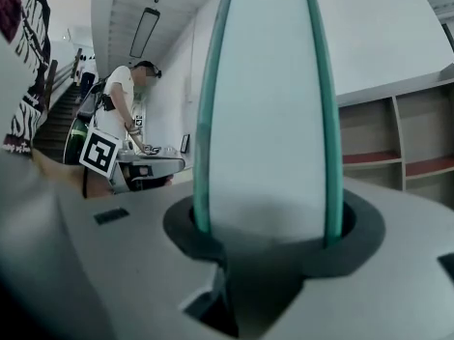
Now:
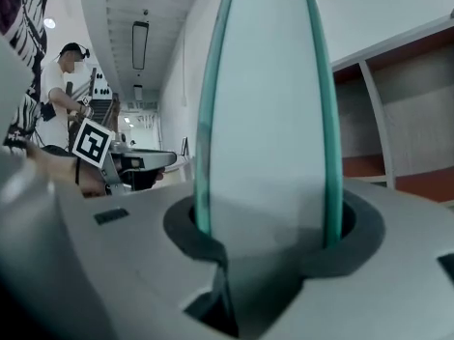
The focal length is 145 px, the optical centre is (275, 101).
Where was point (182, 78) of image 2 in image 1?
[188, 74]
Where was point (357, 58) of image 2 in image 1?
[391, 93]
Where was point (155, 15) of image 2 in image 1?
[164, 5]
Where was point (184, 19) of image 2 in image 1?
[194, 14]
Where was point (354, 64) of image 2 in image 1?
[389, 95]
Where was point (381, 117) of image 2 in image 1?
[401, 125]
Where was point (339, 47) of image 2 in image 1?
[370, 79]
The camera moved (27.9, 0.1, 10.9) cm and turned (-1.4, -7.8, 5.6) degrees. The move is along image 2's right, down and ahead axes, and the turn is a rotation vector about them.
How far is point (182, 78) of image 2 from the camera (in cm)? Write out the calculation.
Match in image 1: (188, 74)
Lens distortion: too large to triangulate
Depth by eye ≈ 155.5 cm
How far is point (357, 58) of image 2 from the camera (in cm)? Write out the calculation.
Match in image 1: (391, 93)
Lens distortion: too large to triangulate
Depth by eye ≈ 23.7 cm
